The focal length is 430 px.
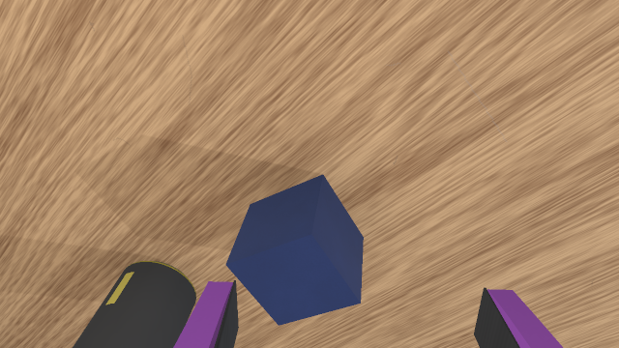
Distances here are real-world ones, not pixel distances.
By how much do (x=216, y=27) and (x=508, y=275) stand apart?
0.693ft

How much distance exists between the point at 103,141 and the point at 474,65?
7.69 inches

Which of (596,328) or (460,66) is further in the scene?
(596,328)

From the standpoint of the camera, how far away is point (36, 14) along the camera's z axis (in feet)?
0.664

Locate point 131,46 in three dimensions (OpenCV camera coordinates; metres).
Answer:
(-0.085, -0.061, 0.205)

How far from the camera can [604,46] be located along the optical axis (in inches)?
6.99

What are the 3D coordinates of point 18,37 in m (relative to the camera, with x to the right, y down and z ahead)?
(-0.142, -0.067, 0.210)

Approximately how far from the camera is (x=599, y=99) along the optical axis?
7.46 inches

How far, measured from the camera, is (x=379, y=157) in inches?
8.67

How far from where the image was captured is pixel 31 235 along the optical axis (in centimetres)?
28.9

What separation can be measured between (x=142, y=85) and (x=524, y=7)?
17.7cm

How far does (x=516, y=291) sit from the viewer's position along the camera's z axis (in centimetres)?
25.9

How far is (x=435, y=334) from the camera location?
0.290m

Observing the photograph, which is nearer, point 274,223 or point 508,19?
point 508,19

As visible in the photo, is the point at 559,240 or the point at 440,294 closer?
the point at 559,240

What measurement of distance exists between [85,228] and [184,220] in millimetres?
70

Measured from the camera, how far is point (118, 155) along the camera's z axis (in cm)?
24.2
